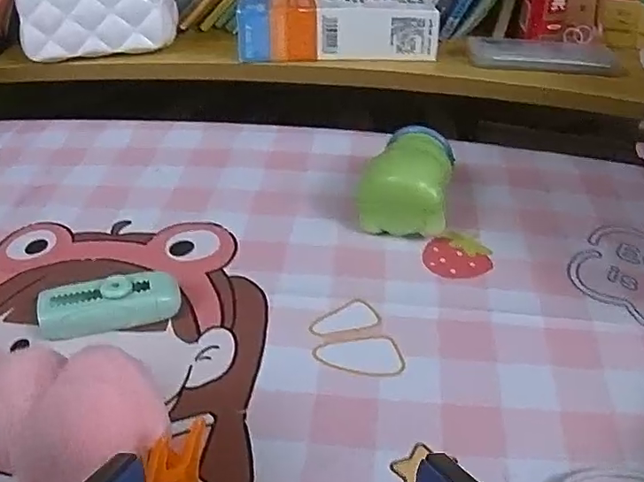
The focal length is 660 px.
Which way, left or right, should the robot turn its wrist to bring the plush heart to the middle of the picture?
left
Trimming one side off the image so that the plush heart stays in, which side goes, the left or right?
right
If a fog effect that thickens with distance were added to this image, which of the green toy or the plush heart would look more washed out?
the green toy
